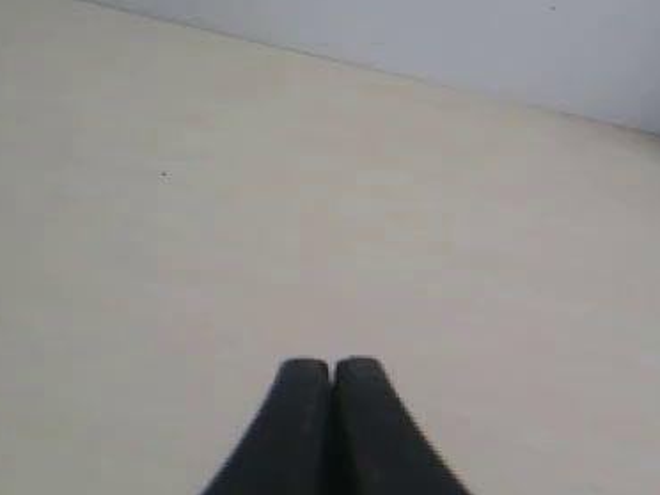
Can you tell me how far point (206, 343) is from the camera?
0.39 meters

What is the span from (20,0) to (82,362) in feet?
1.23

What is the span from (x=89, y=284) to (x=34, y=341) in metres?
0.04

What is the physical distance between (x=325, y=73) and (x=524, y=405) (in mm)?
321

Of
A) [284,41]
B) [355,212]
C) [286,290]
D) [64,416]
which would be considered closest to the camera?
[64,416]

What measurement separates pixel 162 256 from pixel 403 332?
124mm

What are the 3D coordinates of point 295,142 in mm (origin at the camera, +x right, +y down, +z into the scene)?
(-22, -66, 548)

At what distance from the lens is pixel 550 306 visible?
0.46 metres

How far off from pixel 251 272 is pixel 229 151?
11.4cm

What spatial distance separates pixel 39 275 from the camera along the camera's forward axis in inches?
16.02

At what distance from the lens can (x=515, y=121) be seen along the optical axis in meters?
0.63

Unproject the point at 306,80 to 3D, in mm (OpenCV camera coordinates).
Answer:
(-17, -120, 622)

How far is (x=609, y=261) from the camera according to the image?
1.665ft

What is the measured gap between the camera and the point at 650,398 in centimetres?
42.1

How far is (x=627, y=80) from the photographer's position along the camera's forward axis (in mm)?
631

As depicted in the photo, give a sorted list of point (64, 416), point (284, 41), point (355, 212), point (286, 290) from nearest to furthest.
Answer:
1. point (64, 416)
2. point (286, 290)
3. point (355, 212)
4. point (284, 41)

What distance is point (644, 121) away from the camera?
2.131 ft

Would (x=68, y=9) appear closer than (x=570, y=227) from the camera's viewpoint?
No

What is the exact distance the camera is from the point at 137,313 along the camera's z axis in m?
0.40

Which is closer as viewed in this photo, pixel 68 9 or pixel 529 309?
pixel 529 309

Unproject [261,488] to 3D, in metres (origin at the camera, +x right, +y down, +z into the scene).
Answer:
(-0.006, 0.022, 0.084)

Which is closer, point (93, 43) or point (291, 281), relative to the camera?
point (291, 281)

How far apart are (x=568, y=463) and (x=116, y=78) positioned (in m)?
0.37
